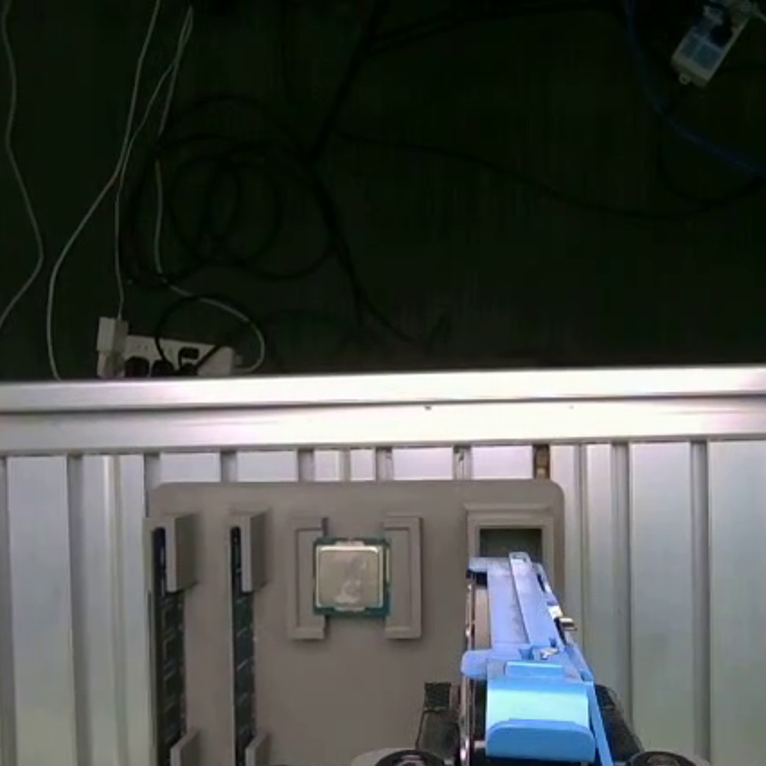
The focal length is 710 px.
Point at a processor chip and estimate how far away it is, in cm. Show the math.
Location: (349, 565)
Edge pixels: (351, 540), (351, 614)
Size in pixels = 614 - 540 = 74 px
Physical size: about 3.6 cm
Depth = focal length * physical size / size in pixels = 710 * 3.6 / 74 = 34.5 cm
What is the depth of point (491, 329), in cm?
118.7
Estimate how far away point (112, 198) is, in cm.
119.3
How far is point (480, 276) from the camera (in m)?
1.187
